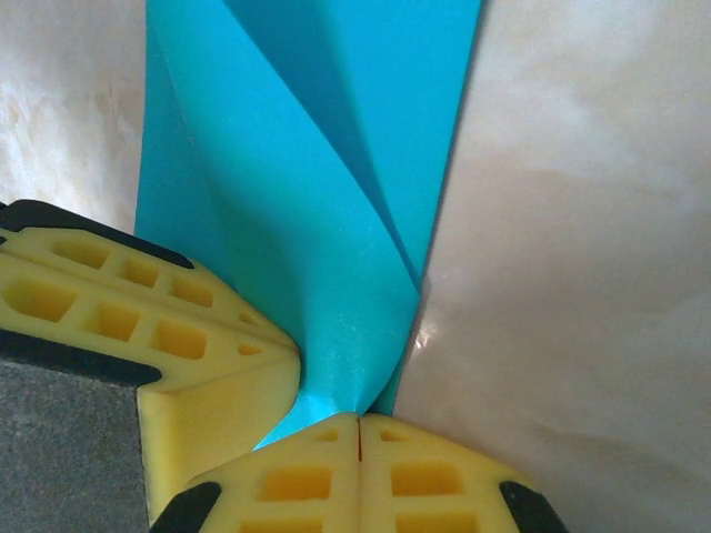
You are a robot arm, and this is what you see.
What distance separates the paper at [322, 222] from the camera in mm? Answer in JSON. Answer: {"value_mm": 83}
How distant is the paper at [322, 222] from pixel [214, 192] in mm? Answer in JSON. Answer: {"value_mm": 33}
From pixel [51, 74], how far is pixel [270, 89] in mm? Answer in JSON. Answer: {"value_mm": 133}
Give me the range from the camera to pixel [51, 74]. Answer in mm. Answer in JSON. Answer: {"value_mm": 162}
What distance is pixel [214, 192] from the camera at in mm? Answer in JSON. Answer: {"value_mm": 101}
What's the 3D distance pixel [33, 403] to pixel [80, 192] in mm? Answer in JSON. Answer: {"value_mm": 132}
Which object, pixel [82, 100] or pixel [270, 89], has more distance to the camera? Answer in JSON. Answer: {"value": "pixel [82, 100]"}
